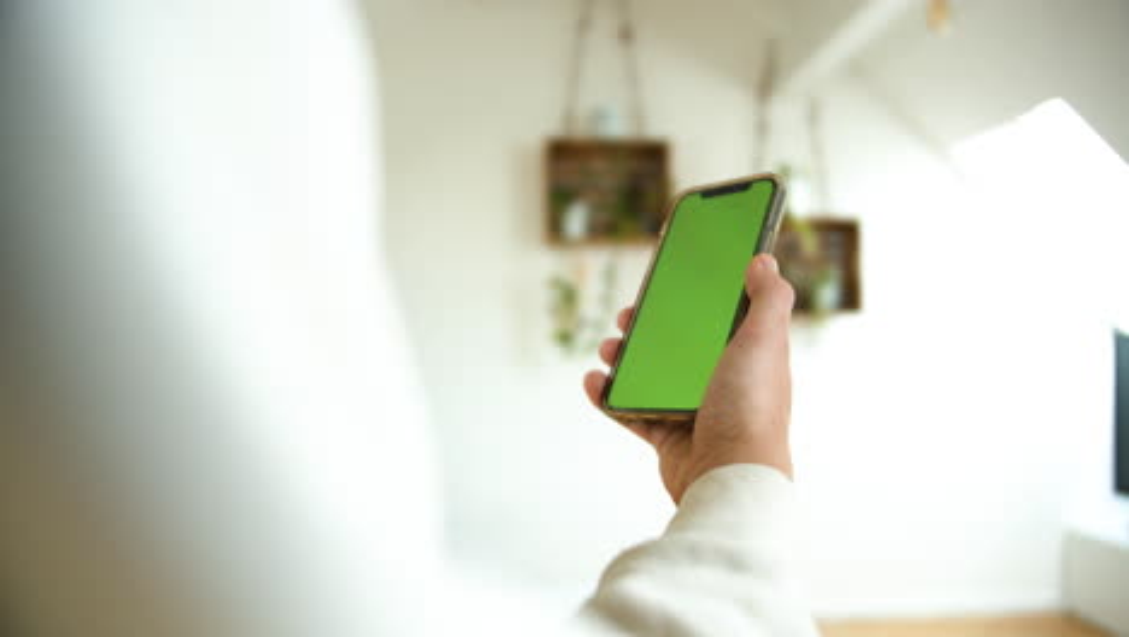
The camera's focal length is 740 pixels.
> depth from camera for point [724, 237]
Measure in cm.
approximately 41.2 centimeters
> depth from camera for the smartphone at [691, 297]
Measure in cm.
approximately 41.2 centimeters
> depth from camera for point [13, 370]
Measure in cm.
approximately 14.5 centimeters
